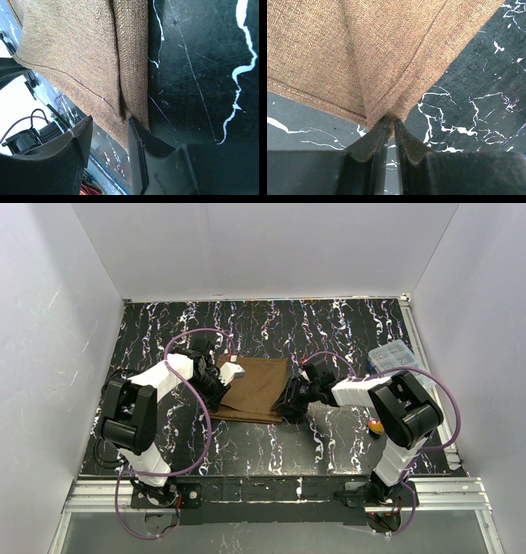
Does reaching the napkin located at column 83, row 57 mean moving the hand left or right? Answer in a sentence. With the gripper as reference, the napkin located at column 83, row 57 sits to the left.
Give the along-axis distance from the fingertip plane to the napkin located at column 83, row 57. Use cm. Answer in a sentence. Projected onto the approach axis, the distance from the fingertips to the napkin located at column 83, row 57 comes to 3.7 cm.
